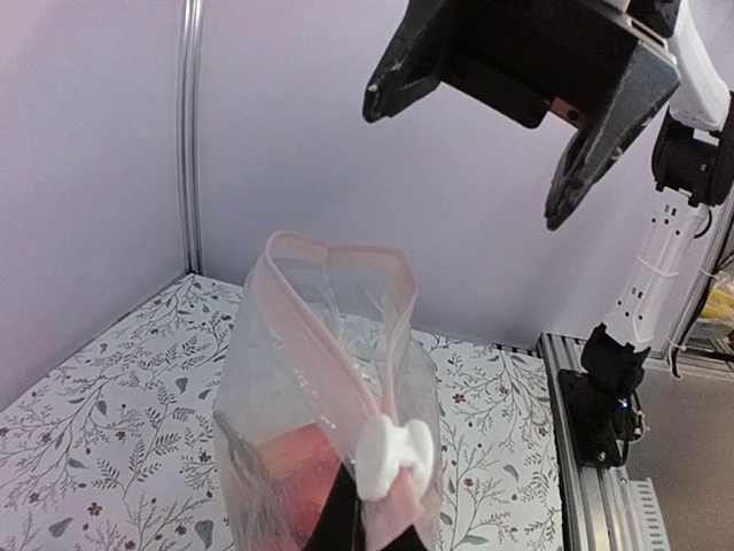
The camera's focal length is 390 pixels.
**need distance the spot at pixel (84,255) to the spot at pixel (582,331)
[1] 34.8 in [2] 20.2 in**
[1] 34.8 in

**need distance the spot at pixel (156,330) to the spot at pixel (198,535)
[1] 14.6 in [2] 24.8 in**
[1] 14.6 in

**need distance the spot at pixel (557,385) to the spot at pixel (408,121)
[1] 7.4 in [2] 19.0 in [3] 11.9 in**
[2] 19.0 in

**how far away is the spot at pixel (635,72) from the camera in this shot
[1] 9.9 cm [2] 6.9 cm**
[1] 9.9 cm

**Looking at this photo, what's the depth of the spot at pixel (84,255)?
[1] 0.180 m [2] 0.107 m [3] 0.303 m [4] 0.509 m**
[4] 0.509 m

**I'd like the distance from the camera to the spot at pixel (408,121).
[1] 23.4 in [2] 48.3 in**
[1] 23.4 in

